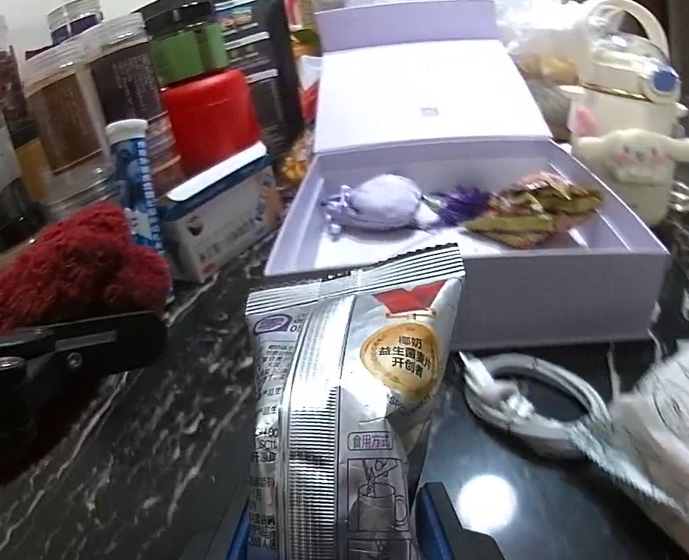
From the viewpoint of this photo, the silver packet at column 351, row 460 is 3.3 inches away.
A straight line from the spot at column 480, row 287 to the silver packet at column 351, row 460 would be 6.4 inches long.
The camera depth at the spot at column 503, row 119 is 16.1 inches.
The distance from the spot at column 263, row 48 to the spot at column 503, row 119 is 11.0 inches.
